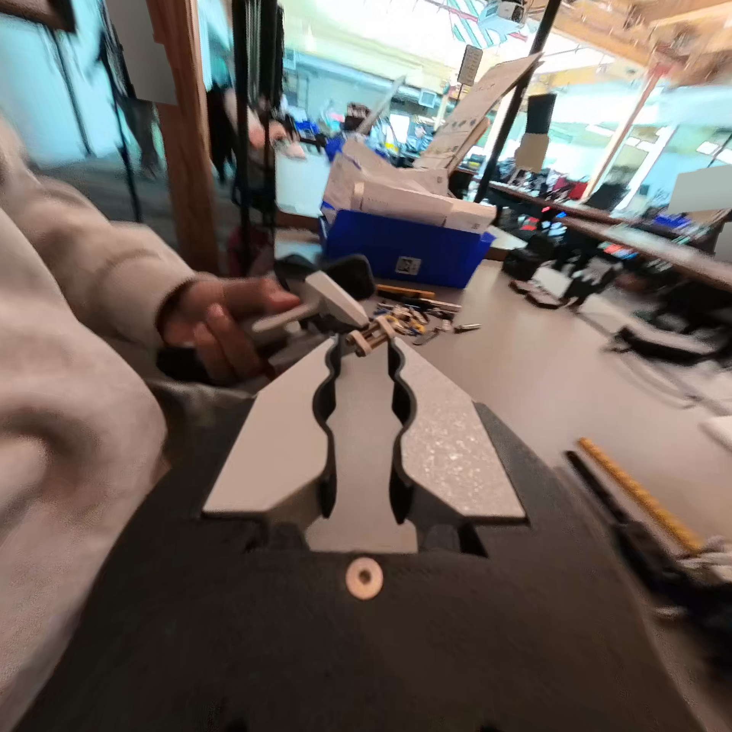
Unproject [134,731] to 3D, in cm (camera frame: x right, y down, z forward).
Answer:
(-2.8, 4.3, 3.6)

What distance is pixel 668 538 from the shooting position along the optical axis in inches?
9.48

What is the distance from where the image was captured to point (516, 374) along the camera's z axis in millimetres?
388

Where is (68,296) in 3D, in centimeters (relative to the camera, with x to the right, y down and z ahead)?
(-24.4, -5.7, 25.2)

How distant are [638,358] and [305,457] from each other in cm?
63.9

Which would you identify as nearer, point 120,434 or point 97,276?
point 120,434

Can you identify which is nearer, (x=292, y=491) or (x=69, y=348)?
(x=292, y=491)

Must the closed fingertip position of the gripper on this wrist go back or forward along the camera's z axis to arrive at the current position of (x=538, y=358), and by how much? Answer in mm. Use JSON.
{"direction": "forward", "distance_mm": 281}

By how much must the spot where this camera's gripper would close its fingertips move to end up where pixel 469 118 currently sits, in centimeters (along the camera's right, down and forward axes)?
(37.3, -87.7, 95.3)

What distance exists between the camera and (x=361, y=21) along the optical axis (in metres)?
4.35

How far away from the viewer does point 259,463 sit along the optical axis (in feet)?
0.24

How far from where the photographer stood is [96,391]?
0.501 ft

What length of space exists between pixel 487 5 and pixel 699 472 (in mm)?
6744

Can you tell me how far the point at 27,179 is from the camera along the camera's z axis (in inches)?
9.68

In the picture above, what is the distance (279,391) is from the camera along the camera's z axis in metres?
0.10

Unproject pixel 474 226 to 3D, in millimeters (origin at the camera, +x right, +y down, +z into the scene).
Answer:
(179, -231, 510)

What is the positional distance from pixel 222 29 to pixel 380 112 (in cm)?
492.6

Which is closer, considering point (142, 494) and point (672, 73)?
point (142, 494)

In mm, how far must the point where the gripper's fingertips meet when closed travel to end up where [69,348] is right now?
153

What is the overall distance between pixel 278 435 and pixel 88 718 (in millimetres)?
52

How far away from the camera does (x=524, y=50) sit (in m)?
4.50

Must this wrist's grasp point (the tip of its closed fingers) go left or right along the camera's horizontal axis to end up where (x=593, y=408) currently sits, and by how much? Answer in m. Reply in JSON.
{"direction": "right", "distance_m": 0.269}

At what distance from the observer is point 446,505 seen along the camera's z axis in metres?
0.07

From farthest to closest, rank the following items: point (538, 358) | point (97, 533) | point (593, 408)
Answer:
point (538, 358), point (593, 408), point (97, 533)

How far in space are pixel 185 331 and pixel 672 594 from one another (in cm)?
39.2

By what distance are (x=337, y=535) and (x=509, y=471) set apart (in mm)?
152

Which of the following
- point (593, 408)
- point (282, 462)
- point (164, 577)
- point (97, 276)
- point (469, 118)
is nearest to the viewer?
point (164, 577)
